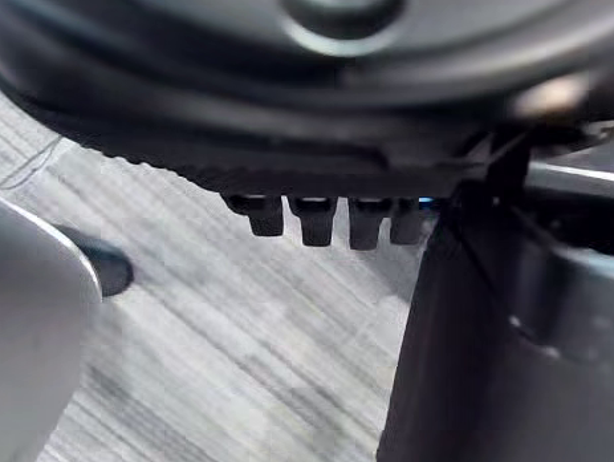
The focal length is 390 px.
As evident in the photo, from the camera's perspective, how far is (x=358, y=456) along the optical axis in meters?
0.521

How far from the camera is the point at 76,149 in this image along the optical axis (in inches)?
20.78

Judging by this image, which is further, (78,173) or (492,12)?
(78,173)

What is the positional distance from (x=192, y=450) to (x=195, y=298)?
19.1 cm

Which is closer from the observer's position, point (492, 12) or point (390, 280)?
point (492, 12)

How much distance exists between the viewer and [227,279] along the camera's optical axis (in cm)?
53.0

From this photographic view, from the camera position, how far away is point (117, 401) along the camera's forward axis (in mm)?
493

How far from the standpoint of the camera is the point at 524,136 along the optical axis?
0.051m

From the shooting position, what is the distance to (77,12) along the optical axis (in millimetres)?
51

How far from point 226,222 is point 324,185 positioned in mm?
470

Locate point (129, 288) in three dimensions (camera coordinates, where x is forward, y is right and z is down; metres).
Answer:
(0.512, -0.218, 0.073)

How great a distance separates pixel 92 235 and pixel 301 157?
0.518 meters

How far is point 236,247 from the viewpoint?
0.537 metres

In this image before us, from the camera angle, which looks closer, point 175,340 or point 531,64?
point 531,64

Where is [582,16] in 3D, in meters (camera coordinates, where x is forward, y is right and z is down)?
(0.039, 0.029, -0.022)

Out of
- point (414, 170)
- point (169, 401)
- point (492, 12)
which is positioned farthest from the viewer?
point (169, 401)

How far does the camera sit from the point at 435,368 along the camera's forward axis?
57mm

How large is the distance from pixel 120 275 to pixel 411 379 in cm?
49.3

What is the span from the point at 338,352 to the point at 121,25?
1.726ft

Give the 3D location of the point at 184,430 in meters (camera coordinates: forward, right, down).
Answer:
(0.498, -0.152, 0.251)

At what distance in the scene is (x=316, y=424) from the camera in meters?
0.519

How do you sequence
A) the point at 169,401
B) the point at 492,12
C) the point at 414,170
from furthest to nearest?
the point at 169,401 > the point at 414,170 > the point at 492,12

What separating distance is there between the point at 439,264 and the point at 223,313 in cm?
49.0
